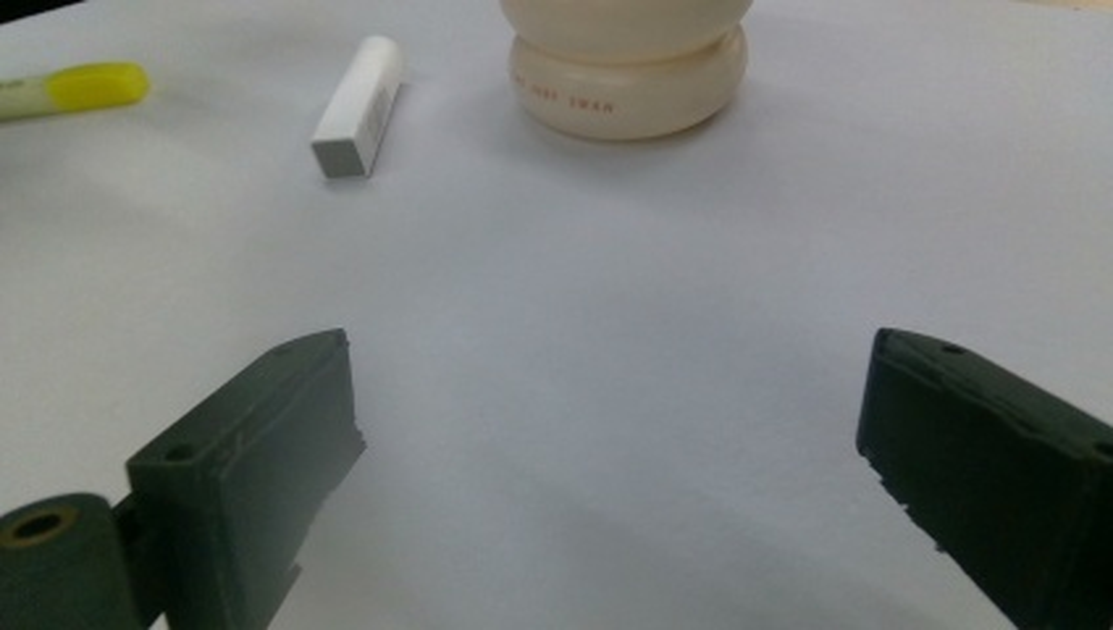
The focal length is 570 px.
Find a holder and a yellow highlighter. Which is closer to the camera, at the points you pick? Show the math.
Holder: pixel (628, 66), depth ≈ 21.0 cm
Yellow highlighter: pixel (72, 87), depth ≈ 29.2 cm
Compare the depths: 21.0 < 29.2
Closer to the camera: holder
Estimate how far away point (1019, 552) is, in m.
0.066
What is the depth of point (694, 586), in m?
0.119
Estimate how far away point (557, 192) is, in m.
0.217
